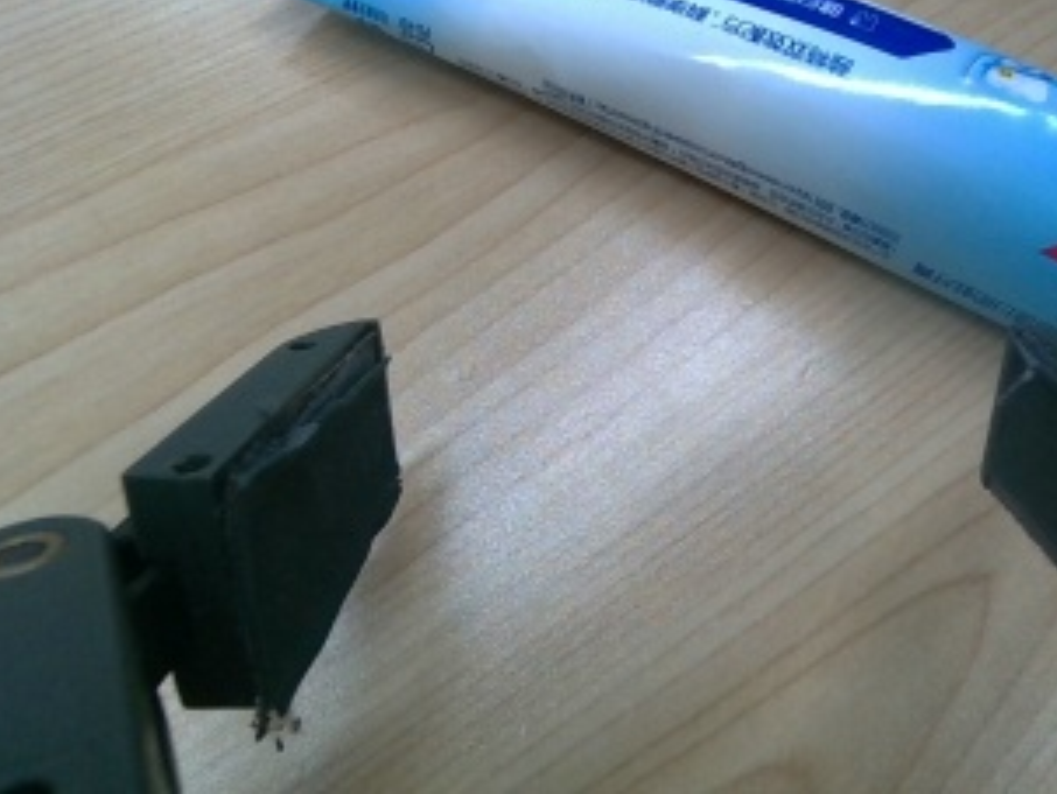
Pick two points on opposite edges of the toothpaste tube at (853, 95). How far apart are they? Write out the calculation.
Actual size ≈ 3.5 cm
Edges: (802, 224), (886, 13)
Size in pixels = √((886 - 802)² + (224 - 13)²) = 227 px
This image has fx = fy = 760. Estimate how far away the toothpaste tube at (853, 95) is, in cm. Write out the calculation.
Distance from the camera = focal length · actual size / size in pixels = 760 · 3.5 / 227 = 11.7 cm
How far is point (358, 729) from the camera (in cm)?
10.1
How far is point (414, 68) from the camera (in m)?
0.148
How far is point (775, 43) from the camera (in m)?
0.118
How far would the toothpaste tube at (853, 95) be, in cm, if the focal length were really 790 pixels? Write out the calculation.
Distance from the camera = focal length · actual size / size in pixels = 790 · 3.5 / 227 = 12.2 cm
